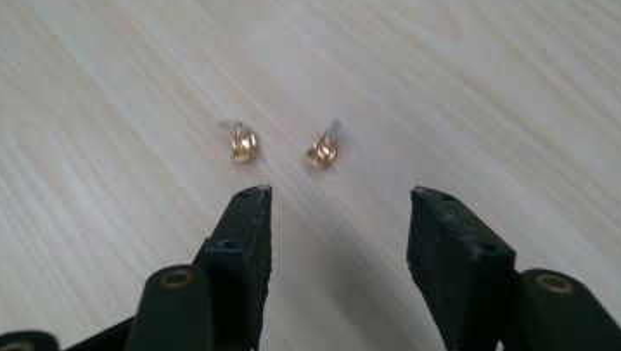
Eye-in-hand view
how far away is pixel <25, 52> from the camera in this shot Answer: Approximately 16.2 centimetres.
How much further from the camera does pixel <310, 123> appear to be than pixel <301, 329>? Answer: Approximately 2.1 centimetres.
How far back from the lens is pixel <497, 70>? Answer: Approximately 16.2 centimetres.
Compute the depth of pixel <225, 82> in camera coordinates. Answer: Approximately 15.9 centimetres.
